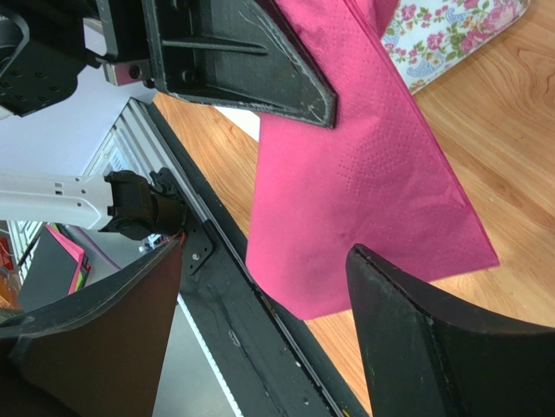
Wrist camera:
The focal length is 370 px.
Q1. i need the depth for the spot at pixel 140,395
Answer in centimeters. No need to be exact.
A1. 10 cm

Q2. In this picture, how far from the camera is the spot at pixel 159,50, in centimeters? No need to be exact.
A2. 16 cm

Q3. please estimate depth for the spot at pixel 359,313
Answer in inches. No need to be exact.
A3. 5 in

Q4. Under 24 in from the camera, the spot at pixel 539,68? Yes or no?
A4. Yes

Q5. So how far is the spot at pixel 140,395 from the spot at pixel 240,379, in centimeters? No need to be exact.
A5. 45 cm

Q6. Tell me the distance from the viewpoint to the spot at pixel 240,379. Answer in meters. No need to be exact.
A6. 0.51 m

